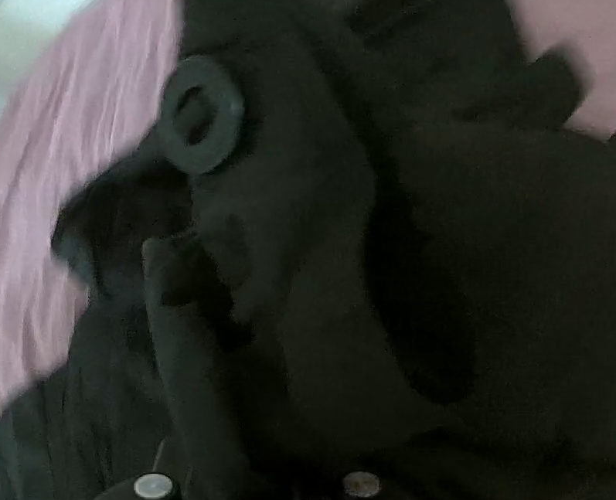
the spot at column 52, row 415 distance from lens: 36.4 centimetres
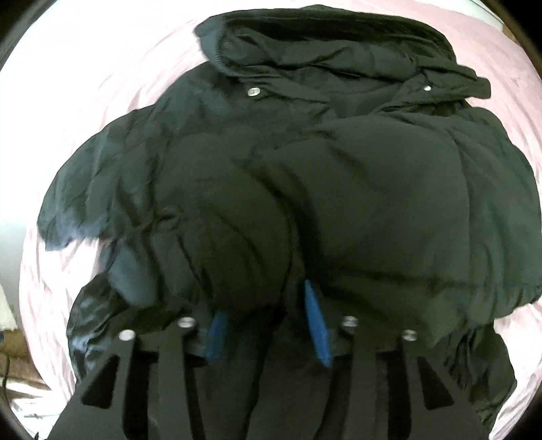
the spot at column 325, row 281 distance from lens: 11.4 centimetres
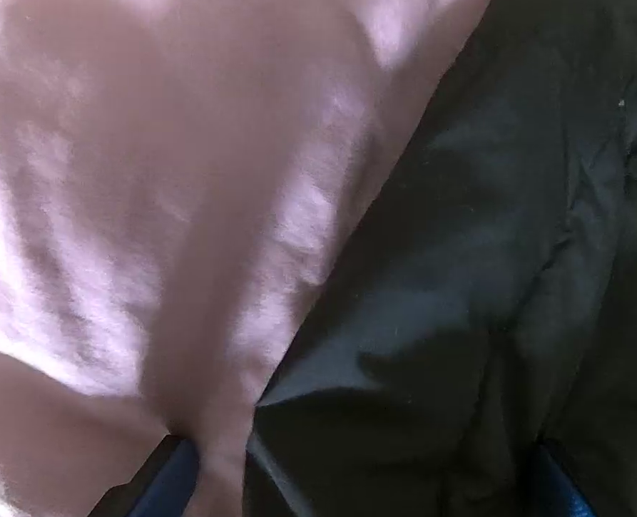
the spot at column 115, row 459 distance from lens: 10.1 centimetres
